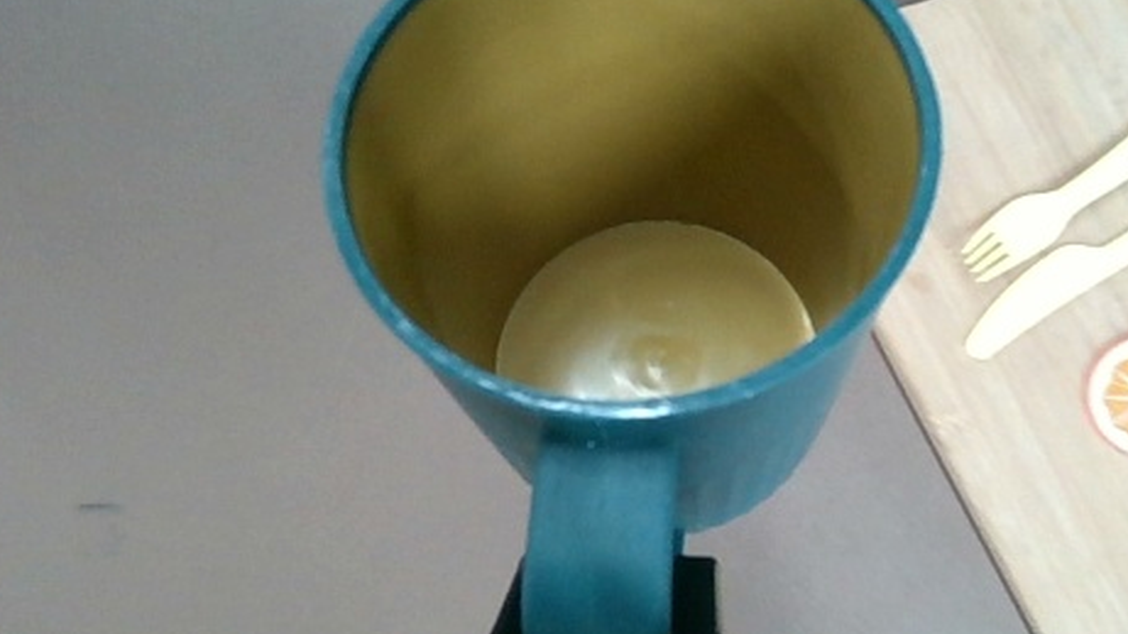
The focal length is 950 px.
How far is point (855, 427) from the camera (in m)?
0.46
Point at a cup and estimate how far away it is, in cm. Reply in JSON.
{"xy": [664, 69], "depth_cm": 16.6}
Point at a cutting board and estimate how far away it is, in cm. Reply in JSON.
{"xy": [1121, 554], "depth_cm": 45.3}
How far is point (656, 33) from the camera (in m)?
0.16
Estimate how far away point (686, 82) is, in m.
0.17
